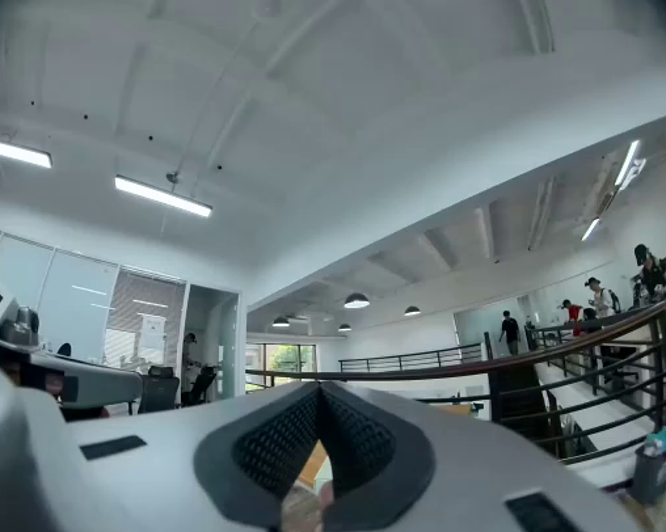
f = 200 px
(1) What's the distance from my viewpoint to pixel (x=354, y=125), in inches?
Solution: 91.8 inches
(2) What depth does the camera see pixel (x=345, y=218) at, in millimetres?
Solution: 2262 millimetres
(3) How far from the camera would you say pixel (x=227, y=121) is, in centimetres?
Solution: 196.9 centimetres
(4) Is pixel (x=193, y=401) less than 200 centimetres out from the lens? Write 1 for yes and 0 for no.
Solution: 0
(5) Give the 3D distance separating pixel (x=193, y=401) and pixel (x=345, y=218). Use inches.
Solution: 149.2 inches
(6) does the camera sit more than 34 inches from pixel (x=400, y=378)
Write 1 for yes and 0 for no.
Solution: 1
